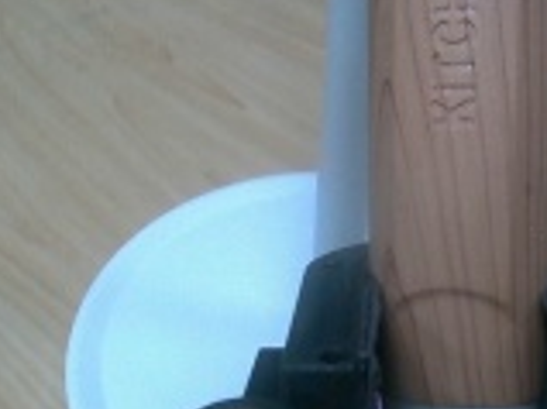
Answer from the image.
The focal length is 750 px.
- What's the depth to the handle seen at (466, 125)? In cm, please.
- Roughly 8.9 centimeters
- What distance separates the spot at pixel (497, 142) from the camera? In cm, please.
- Roughly 8.9 centimeters
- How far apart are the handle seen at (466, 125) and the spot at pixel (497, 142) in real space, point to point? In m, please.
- Roughly 0.004 meters
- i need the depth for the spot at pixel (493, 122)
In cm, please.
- Roughly 8.9 centimeters
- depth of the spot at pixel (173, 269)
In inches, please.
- Roughly 13.2 inches
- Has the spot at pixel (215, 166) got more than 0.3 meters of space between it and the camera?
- Yep
